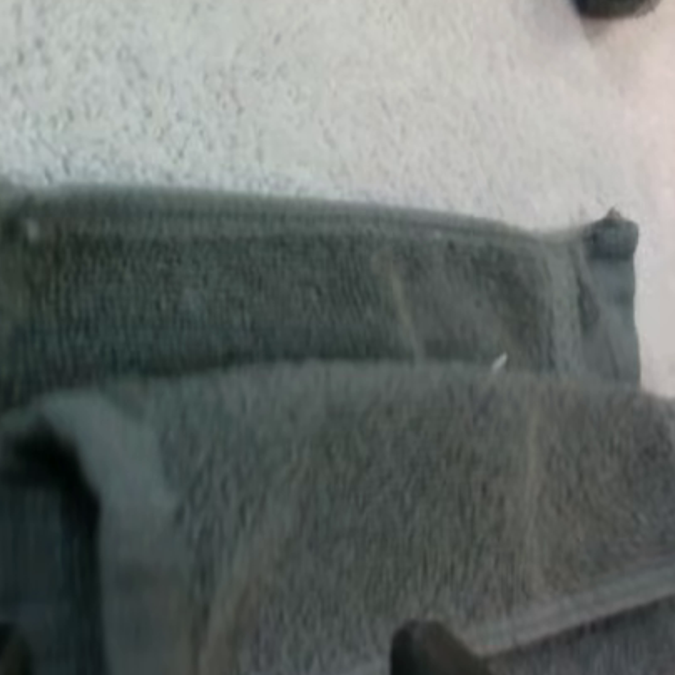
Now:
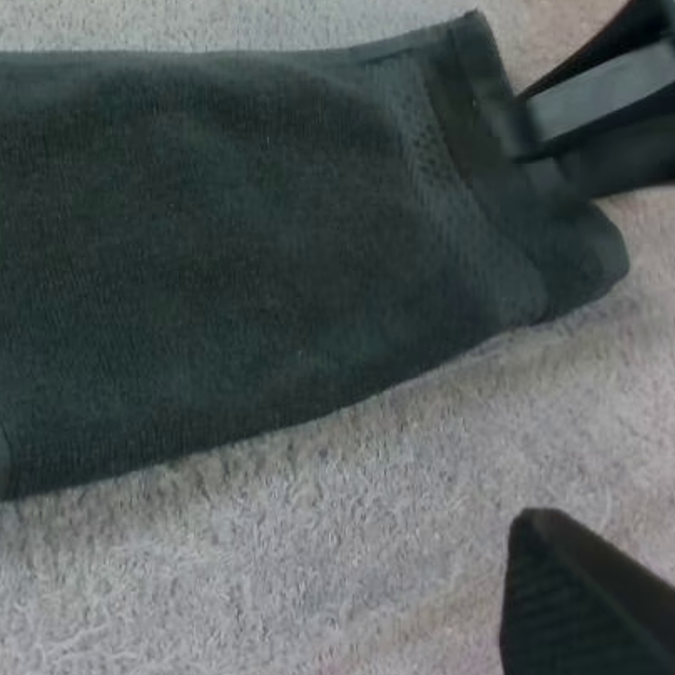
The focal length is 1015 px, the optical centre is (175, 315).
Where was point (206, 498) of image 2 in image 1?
out of view
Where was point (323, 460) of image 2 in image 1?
out of view
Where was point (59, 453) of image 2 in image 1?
out of view
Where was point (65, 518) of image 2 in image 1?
out of view
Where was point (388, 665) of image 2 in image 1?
out of view
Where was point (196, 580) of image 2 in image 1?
out of view
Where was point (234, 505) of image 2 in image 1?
out of view
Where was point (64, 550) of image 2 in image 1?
out of view
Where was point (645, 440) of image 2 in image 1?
out of view
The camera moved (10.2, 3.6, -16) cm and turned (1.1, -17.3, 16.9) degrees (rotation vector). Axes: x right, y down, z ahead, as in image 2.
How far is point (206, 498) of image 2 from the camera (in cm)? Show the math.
In image 1: out of view, so can't triangulate
Depth ≈ 31.8 cm
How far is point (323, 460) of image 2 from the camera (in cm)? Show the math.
In image 1: out of view, so can't triangulate
Depth ≈ 34.3 cm
